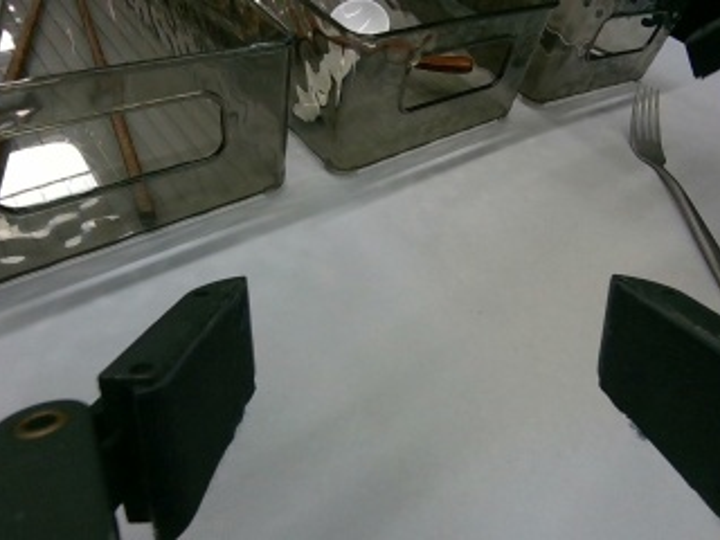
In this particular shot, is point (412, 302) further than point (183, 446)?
Yes

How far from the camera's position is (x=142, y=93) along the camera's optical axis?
17.1cm

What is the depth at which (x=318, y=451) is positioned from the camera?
168 millimetres

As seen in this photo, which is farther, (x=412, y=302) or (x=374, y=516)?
(x=412, y=302)

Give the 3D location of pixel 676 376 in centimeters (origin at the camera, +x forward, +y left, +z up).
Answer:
(7.8, -5.3, -1.8)

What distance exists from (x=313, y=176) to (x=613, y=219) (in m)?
0.174

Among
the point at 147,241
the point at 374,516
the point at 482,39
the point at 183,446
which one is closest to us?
the point at 183,446

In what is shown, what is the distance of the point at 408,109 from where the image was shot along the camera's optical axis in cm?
25.6

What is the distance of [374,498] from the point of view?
0.526 ft

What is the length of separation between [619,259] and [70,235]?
0.258 m

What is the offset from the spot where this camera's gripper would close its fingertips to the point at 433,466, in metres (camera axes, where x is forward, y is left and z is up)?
(0.057, -0.009, -0.061)

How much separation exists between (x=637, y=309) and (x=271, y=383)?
13.2cm

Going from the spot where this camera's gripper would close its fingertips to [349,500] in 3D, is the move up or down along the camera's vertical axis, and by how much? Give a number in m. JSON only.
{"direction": "down", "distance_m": 0.067}

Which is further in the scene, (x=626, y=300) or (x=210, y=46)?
(x=210, y=46)

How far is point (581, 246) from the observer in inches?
10.12

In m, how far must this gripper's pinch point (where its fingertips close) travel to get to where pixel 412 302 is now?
0.103

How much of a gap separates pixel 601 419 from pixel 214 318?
0.563 ft

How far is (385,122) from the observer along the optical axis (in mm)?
252

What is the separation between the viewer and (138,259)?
8.24 inches

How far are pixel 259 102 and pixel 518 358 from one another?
152 mm

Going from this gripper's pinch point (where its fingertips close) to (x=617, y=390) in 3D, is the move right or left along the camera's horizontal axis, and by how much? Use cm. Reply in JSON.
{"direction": "right", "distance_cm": 3.4}

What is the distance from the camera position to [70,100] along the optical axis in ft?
0.522

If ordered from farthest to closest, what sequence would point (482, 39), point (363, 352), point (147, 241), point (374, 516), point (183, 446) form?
point (482, 39), point (147, 241), point (363, 352), point (374, 516), point (183, 446)

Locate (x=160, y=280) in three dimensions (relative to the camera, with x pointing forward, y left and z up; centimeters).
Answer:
(20.5, 8.1, -0.4)

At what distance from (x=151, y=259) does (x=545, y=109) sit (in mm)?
285

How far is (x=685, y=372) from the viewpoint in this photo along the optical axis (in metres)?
0.076

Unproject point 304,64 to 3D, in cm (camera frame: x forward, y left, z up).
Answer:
(23.9, 2.6, 10.0)
